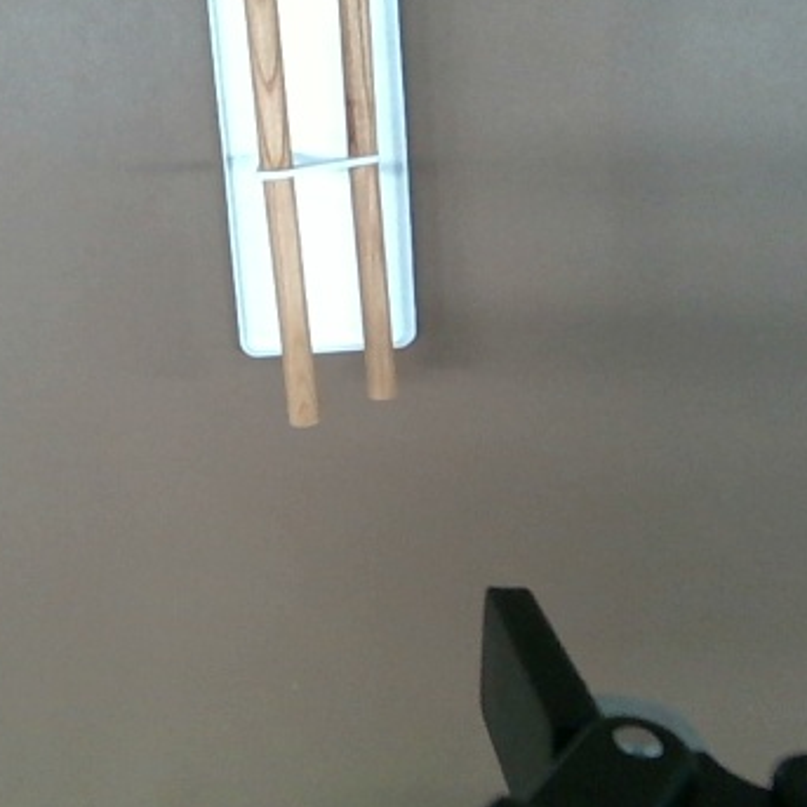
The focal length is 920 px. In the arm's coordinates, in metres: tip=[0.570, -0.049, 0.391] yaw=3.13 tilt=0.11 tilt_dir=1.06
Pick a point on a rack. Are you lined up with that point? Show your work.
Rack: pixel (311, 142)
Spot straight below the gripper: (281, 322)
Gap right in the image ~ 0.014 m
Gap up in the image ~ 0.080 m
Image right, in the arm's axes = (cos(yaw), sin(yaw)) = (cos(3.13), sin(3.13)) = (-1.000, 0.012)
Image up, in the arm's axes = (-sin(yaw), cos(yaw)) = (-0.012, -1.000)
Move = gap right * image right + gap up * image up = 0.014 * (-1.000, 0.012) + 0.080 * (-0.012, -1.000) = (-0.015, -0.080) m
Goal = tip + move = (0.570, -0.049) + (-0.015, -0.080) = (0.555, -0.129) m
Length of the move = sqrt((-0.015)**2 + (-0.080)**2) = 0.081 m
Lined up (within 0.02 m)? 0.081 >= 0.02, so no
